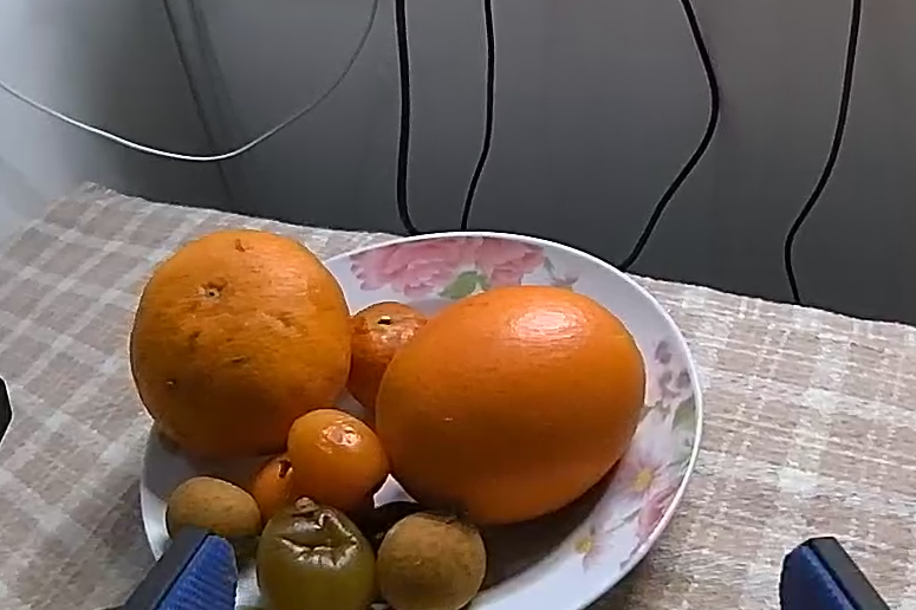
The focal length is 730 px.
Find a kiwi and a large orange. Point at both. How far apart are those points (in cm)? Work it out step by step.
Kiwi: at (434, 563), depth ≈ 16.8 cm
Large orange: at (512, 402), depth ≈ 17.7 cm
Difference across the image ≈ 4.2 cm
Depth difference = 17.7 − 16.8 = 0.9 cm
Total distance = √(difference across the image² + depth difference²) = √(4.2² + 0.9²) = 4.3 cm
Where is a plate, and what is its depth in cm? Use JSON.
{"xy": [552, 568], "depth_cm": 18.5}
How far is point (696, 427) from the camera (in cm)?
19.9
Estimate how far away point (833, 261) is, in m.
0.399
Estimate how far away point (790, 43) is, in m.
0.332
